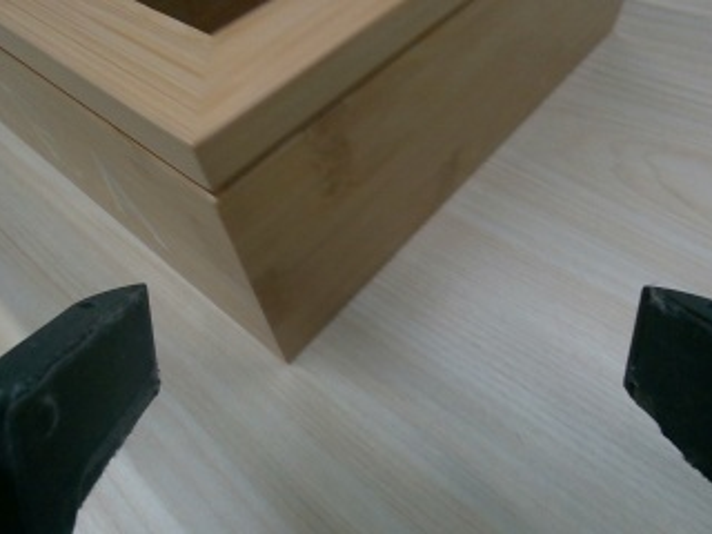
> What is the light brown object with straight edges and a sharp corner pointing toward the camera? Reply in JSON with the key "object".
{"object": "box"}
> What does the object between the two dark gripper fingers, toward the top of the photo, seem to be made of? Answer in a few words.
Wood or bamboo
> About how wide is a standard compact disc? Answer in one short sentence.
A standard compact disc is 12 cm across.
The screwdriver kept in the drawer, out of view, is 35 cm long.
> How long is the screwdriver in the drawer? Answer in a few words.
35 cm
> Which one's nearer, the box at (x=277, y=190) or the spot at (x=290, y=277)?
box at (x=277, y=190)
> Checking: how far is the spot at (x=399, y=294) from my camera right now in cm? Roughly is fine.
16
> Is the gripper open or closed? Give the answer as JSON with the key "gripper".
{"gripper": "open"}
